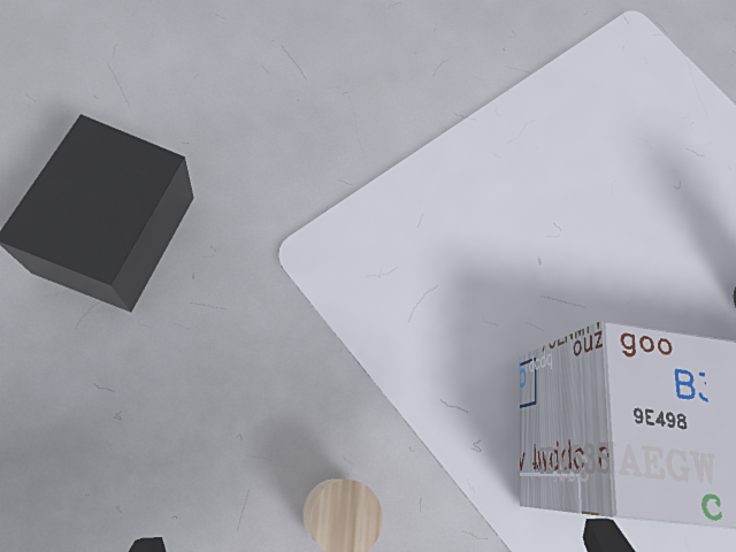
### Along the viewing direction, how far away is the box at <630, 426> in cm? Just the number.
15.3

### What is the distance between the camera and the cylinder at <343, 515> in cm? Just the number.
16.0

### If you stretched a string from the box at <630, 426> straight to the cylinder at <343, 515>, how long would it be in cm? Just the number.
8.4

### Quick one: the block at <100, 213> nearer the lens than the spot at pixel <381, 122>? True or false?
True

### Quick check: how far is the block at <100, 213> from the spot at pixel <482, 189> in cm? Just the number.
14.6

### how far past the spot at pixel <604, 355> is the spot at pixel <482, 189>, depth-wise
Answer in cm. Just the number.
7.7

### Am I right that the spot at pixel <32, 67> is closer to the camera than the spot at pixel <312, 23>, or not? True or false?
True

